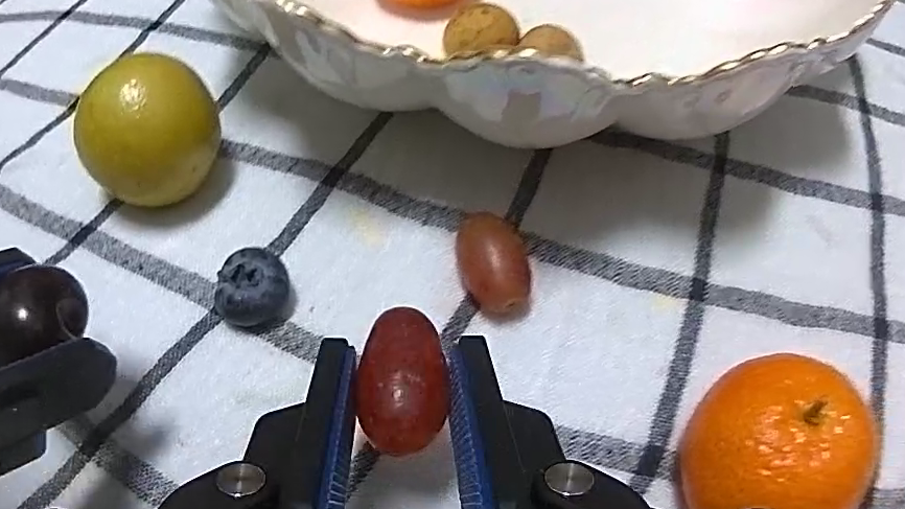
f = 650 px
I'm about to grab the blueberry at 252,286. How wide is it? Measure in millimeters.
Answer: roughly 21 mm
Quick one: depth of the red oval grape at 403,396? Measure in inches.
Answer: It's about 4.3 in away.
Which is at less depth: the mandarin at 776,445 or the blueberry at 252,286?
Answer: Going with the mandarin.
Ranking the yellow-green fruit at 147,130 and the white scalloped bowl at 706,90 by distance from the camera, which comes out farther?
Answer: the yellow-green fruit
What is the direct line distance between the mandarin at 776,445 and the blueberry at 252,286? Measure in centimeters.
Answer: Estimated: 13.1 cm.
